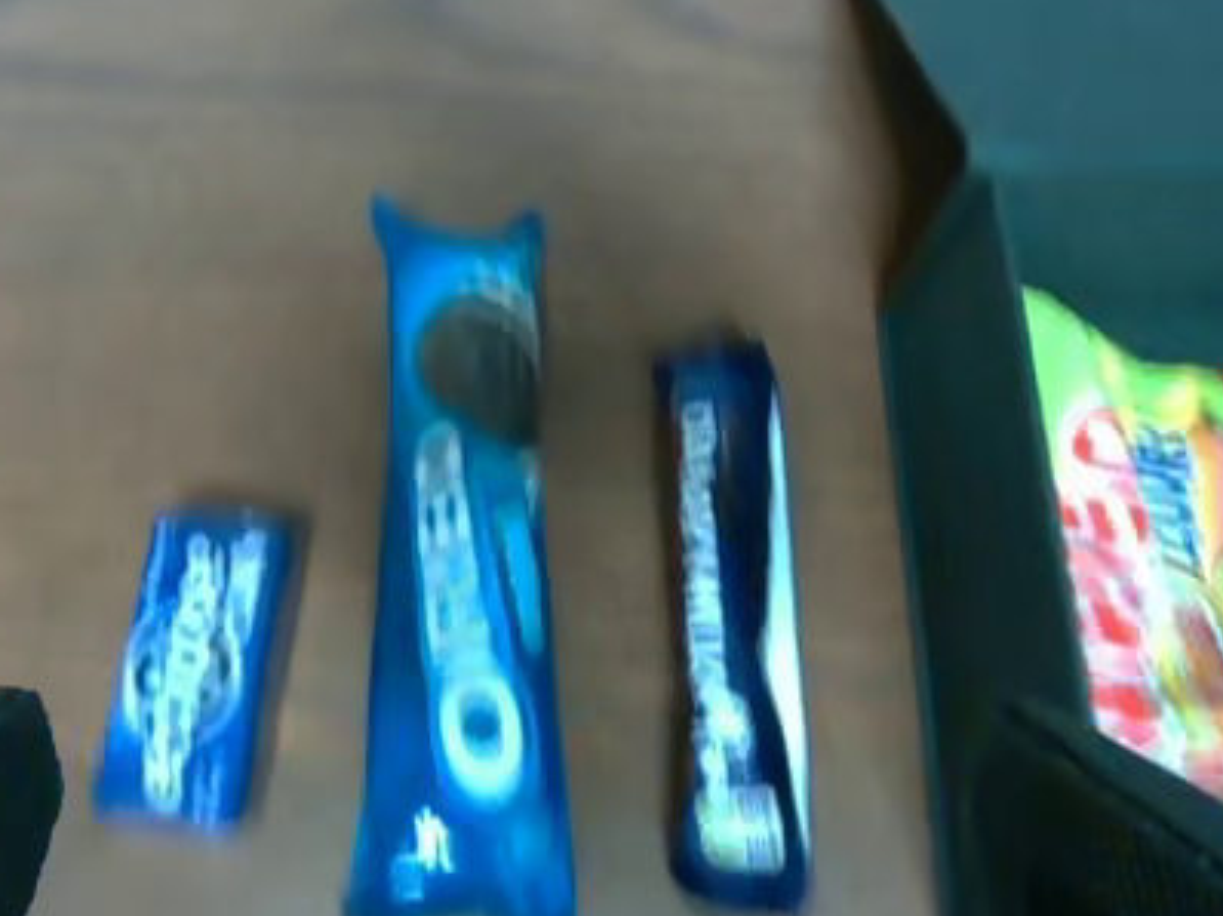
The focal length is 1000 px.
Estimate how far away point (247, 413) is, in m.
0.304
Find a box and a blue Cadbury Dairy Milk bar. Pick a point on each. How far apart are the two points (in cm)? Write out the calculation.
Box: pixel (1169, 13), depth ≈ 28.6 cm
Blue Cadbury Dairy Milk bar: pixel (739, 849), depth ≈ 23.0 cm
Offset across the image ≈ 25.6 cm
Depth offset = 28.6 - 23.0 = 5.6 cm
Distance = √(offset across the image² + depth offset²) = √(25.6² + 5.6²) = 26.2 cm
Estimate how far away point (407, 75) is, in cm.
34.8
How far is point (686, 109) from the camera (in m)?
0.337
